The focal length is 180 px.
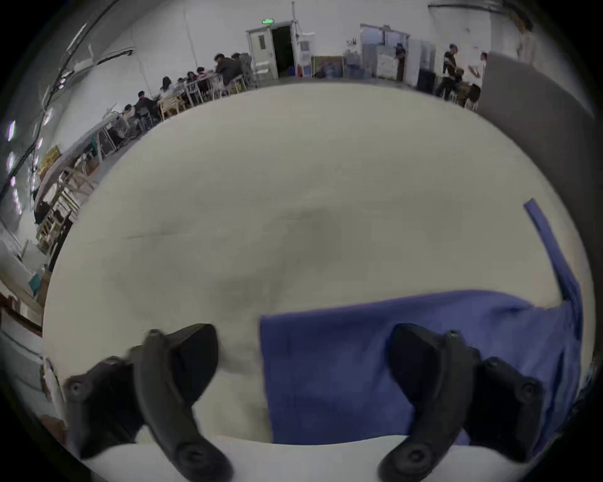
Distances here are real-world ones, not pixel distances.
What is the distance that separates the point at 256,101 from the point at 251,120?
0.239 meters

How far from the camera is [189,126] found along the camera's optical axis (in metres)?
0.450

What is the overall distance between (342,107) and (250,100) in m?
0.374

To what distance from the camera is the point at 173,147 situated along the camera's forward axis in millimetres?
363

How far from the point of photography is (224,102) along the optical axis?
604mm

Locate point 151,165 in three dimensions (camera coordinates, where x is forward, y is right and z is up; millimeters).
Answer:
(328, -390, 198)

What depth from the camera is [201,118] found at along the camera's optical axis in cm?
48.4

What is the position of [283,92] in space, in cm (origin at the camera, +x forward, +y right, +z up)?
(53.6, -7.0, 58.0)

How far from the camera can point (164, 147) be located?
0.382 metres

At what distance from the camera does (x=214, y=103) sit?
2.147 feet

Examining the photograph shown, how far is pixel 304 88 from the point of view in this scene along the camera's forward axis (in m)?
0.570

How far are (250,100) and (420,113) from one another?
0.584 m

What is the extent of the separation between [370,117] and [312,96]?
25.5cm

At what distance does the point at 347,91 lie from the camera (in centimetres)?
50.1

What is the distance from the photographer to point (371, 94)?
0.481m

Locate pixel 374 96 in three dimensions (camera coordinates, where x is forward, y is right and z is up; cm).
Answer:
(45.9, 25.8, 51.3)
